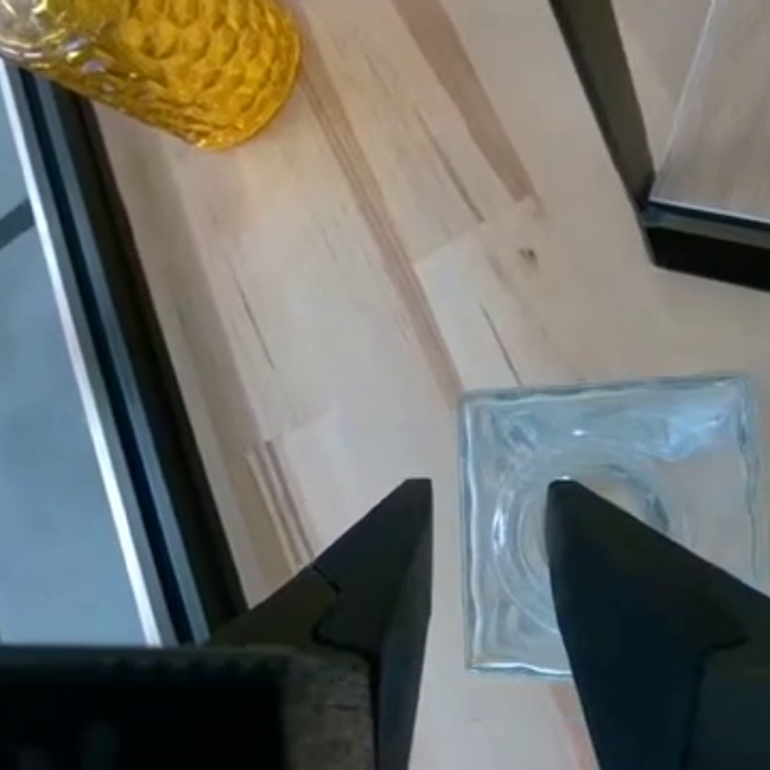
Point the gripper at the yellow vase at [131, 67]: going by the camera picture, up or down?
Up
Along the approach axis only, how far from the fingertips to the yellow vase at [131, 67]?
Approx. 11.3 cm
How far must the arm move sideways so the gripper is aligned with the yellow vase at [131, 67]?
Left: 9.6 cm
